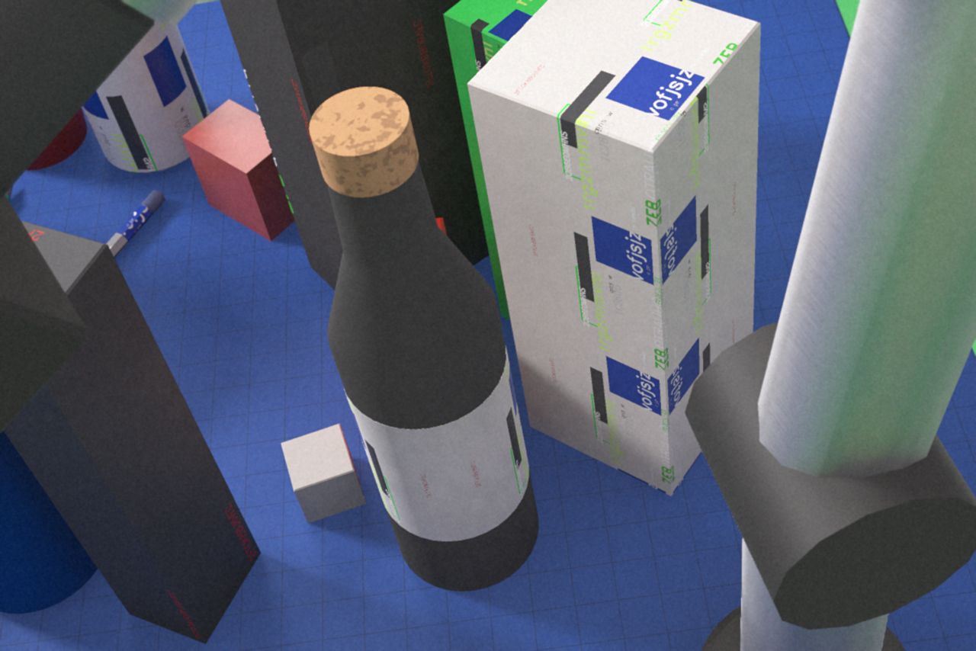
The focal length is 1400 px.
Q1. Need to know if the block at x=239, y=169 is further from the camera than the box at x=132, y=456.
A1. yes

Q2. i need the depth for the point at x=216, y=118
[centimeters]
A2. about 70.5 cm

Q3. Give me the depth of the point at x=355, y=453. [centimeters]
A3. about 62.2 cm

